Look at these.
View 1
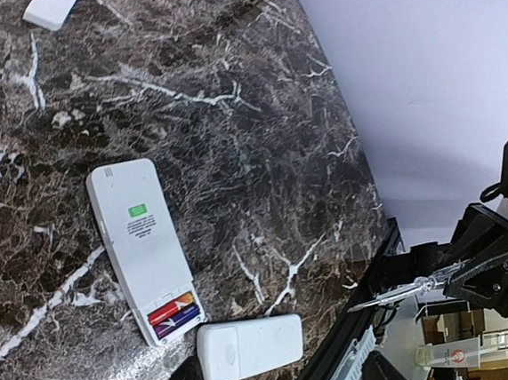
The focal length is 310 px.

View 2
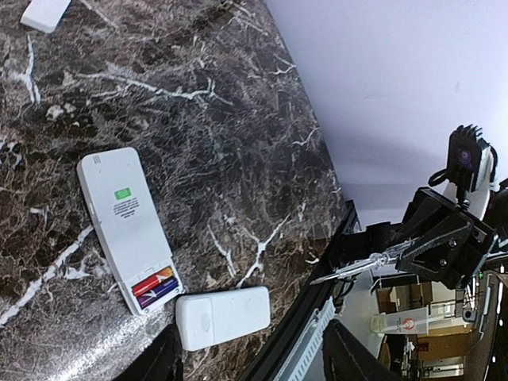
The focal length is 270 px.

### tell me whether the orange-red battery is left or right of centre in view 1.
left

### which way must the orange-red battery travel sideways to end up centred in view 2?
right

